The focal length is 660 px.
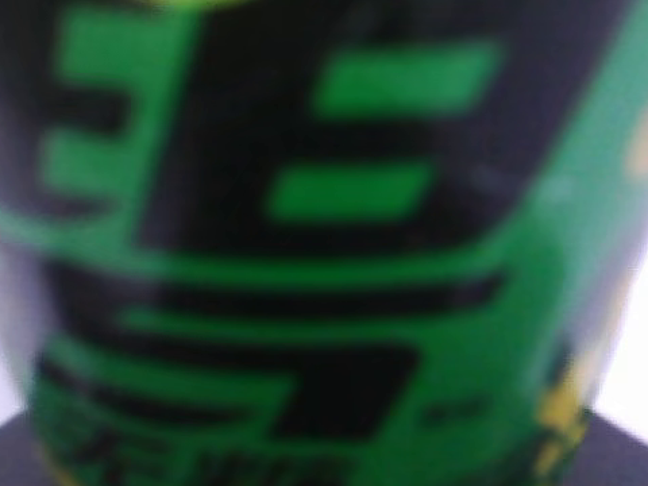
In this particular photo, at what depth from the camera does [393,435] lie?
0.060m

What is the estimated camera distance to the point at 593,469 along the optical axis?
0.225 ft

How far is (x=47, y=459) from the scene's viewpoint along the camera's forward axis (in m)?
0.068

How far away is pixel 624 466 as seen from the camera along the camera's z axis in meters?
0.069

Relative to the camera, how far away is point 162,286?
0.172 feet

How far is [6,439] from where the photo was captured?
0.241 ft

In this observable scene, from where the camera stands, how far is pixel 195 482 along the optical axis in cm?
6.2
